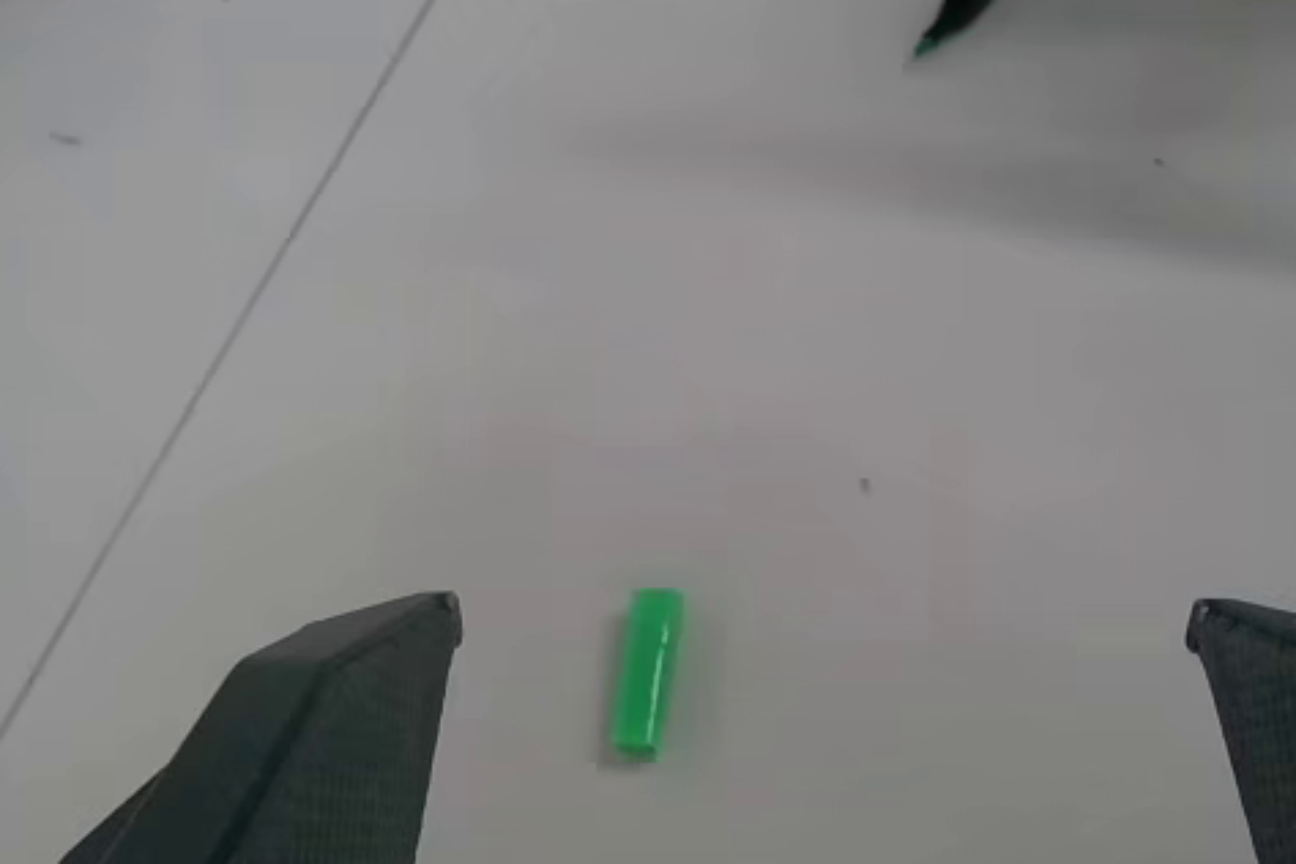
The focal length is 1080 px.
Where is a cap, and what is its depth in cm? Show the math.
Pixel: (643, 673)
Opposite edges: (626, 761), (659, 589)
Span in pixels = √((659 − 626)² + (761 − 589)²) = 175 px
Actual span ≈ 3.4 cm
Depth = focal length × actual span ÷ span in pixels = 1080 × 3.4 ÷ 175 = 21.0 cm
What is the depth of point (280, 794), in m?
0.065
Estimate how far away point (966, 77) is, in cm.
28.1
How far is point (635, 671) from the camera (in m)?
0.202
